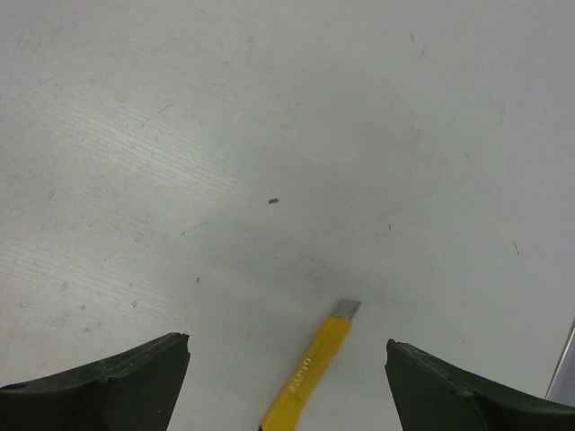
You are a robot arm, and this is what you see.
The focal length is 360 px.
Question: Checking: how far is the point at 407,333 from my camera right now?
Answer: 32.1 cm

Question: distance from camera to the point at 448,306?
Answer: 32.7 cm

Question: Depth of the point at 92,18 from the viewer?
Answer: 26.0 cm

Question: Which is at less depth: the point at 496,336 or the point at 190,302?
Answer: the point at 190,302

Question: What distance is there between the point at 382,416 and the point at 216,312?
Answer: 18.2 cm

Question: Could you work out the distance between the point at 496,336 and the point at 190,302?
Answer: 28.9 cm

Question: Depth estimate for the point at 216,312, please.
Answer: 28.9 cm

